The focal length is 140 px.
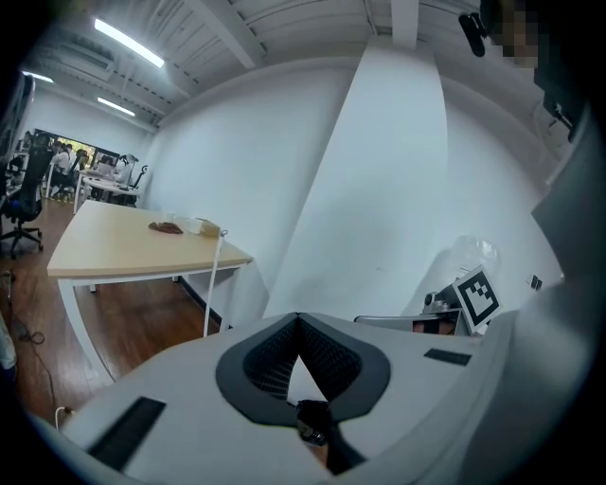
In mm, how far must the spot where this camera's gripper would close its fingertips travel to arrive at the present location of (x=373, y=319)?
98

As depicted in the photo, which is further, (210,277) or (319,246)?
(210,277)

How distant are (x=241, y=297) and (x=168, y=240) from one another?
64.9cm

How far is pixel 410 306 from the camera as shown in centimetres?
45.7

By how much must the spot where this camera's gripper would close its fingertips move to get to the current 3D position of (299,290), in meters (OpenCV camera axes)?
(-0.013, 0.162, 0.487)

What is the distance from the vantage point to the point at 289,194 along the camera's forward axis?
0.901 metres

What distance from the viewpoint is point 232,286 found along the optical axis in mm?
954

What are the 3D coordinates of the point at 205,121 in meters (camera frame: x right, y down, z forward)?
(-1.297, -1.630, 1.391)

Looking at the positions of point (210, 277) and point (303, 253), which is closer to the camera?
point (303, 253)

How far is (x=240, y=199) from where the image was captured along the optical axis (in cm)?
104.2

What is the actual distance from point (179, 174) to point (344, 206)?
7.138 feet

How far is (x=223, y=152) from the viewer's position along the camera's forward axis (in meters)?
1.166

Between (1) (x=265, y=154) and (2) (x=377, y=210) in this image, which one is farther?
(1) (x=265, y=154)

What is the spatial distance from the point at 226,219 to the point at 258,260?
45.8 centimetres

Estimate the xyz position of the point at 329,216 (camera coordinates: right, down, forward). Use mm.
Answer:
(114, -99, 567)

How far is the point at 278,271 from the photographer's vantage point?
0.911 m

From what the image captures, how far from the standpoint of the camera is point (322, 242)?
22.57 inches

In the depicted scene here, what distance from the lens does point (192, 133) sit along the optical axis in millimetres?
1490

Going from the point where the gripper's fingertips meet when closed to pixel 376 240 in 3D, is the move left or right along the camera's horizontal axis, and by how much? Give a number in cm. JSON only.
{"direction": "right", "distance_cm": 28.0}

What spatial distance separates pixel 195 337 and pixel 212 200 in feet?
3.900

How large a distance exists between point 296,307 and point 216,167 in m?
1.423

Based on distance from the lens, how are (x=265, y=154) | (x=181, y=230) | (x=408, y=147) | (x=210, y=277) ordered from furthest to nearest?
(x=210, y=277) > (x=265, y=154) > (x=181, y=230) > (x=408, y=147)

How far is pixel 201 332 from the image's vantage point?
93.3cm

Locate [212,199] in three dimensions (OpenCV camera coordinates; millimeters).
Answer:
(-812, -381, 1166)

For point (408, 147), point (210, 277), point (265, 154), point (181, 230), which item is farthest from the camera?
point (210, 277)

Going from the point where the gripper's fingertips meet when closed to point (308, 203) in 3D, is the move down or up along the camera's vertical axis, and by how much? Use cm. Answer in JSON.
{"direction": "up", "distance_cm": 21.4}

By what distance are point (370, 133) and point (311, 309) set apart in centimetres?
82.6
